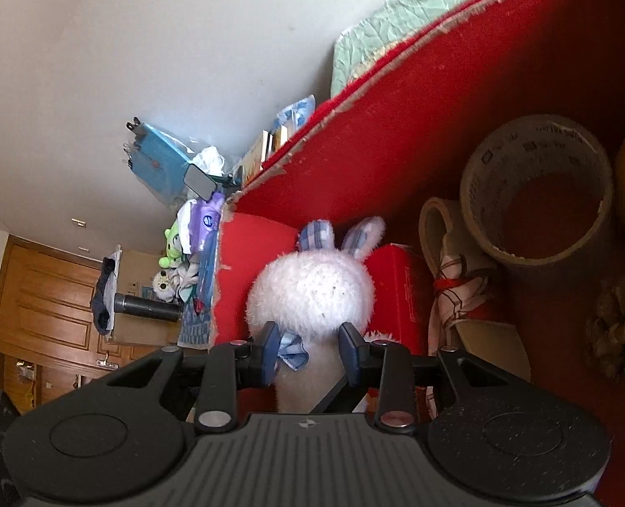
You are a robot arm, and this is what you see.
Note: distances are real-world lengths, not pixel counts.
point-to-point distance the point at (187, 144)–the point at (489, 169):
29.0 inches.
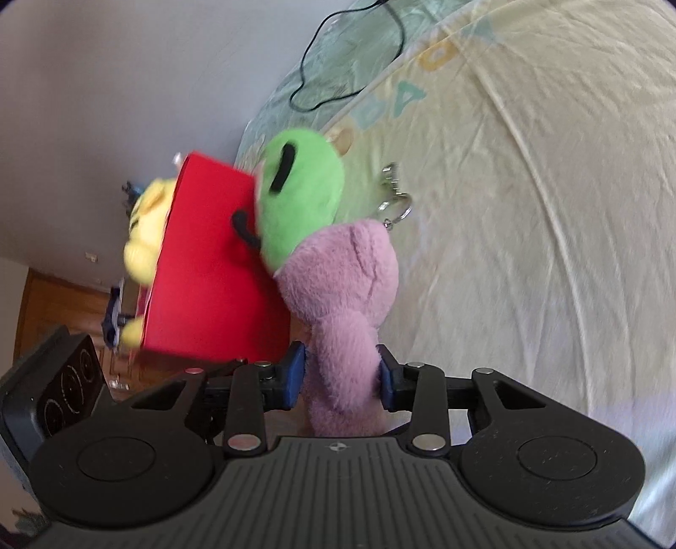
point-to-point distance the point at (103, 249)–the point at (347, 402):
70.8 inches.
